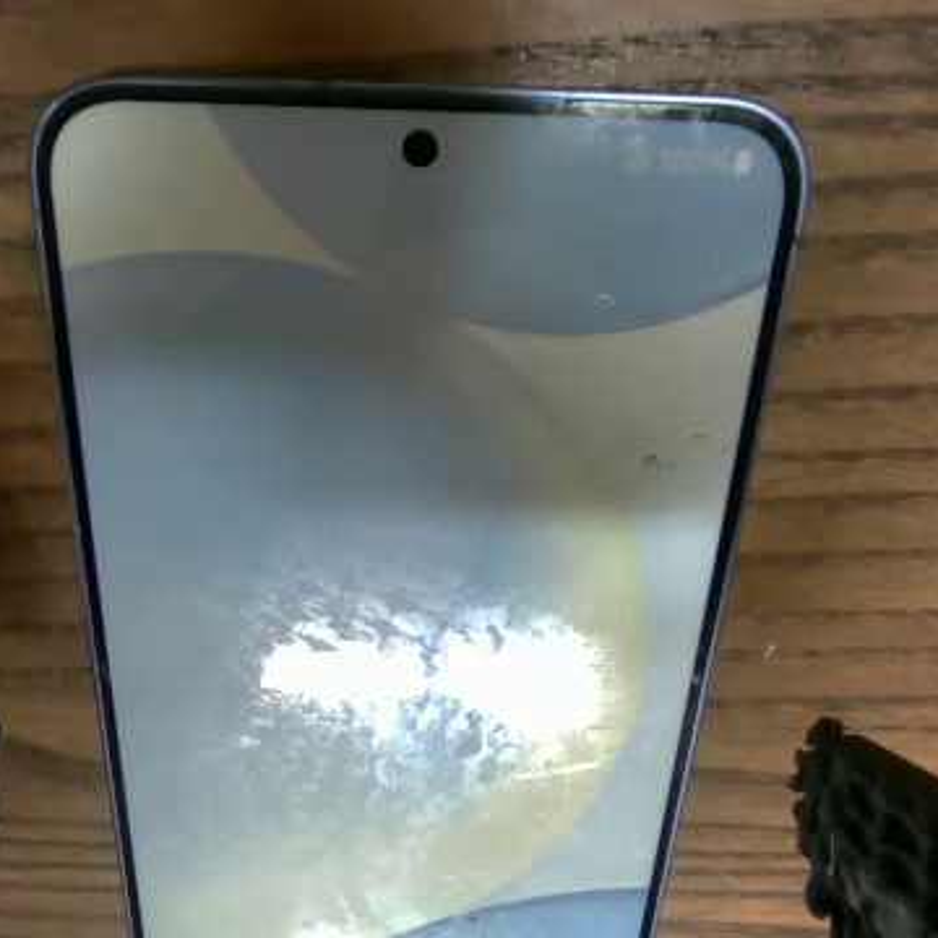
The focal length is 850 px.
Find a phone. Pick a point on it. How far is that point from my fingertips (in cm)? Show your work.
Where the fingertips would meet: at (400, 770), depth ≈ 9.5 cm
Phone: at (415, 295), depth ≈ 8.9 cm
Ahead = object depth − fingertip depth = 8.9 − 9.5 = -0.6 cm
Right of the fingertips ≈ 0.2 cm
Down from the fingertips ≈ -5.2 cm
Distance = √(ahead² + right² + down²) = √((-0.6)² + 0.2² + (-5.2)²) = 5.2 cm
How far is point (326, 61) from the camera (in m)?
0.09
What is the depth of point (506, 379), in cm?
9.3
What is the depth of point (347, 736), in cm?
11.0
